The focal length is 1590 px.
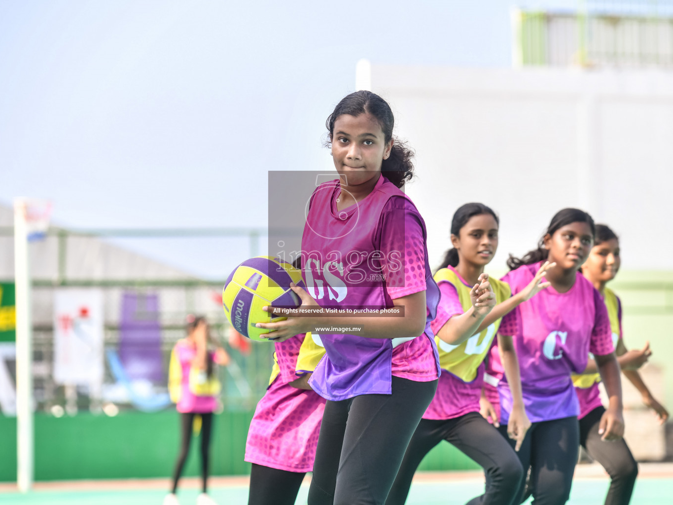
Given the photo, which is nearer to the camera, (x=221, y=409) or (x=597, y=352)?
(x=597, y=352)

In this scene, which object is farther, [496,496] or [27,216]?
[27,216]

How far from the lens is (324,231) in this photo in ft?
17.6

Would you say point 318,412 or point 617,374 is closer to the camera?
point 318,412

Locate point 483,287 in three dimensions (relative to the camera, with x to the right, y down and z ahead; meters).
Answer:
(0.57, 0.14, 6.21)

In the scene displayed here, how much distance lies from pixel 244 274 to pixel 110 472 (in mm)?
13195

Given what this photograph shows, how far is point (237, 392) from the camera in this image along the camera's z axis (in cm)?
1934

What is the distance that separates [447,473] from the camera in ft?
60.8

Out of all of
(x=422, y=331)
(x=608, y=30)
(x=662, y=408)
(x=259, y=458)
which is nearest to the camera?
(x=422, y=331)

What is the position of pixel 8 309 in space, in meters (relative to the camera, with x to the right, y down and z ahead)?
(-3.72, 0.64, 18.03)

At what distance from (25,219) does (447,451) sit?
5534mm

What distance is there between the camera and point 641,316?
2150cm

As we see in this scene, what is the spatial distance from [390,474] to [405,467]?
2513mm

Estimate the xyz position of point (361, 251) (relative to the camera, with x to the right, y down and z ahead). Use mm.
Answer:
(77, -2, 5008)

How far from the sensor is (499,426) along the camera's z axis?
8.43 metres

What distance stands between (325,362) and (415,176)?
0.96m

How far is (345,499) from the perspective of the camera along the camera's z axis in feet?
15.9

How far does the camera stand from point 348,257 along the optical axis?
5.05 meters

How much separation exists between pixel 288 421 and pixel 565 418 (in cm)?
228

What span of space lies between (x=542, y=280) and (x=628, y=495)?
4.37ft

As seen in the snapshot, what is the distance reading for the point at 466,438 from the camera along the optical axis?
25.3 feet

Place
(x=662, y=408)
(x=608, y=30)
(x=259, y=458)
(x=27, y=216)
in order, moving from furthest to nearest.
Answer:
(x=608, y=30), (x=27, y=216), (x=662, y=408), (x=259, y=458)

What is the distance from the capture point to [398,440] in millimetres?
5027
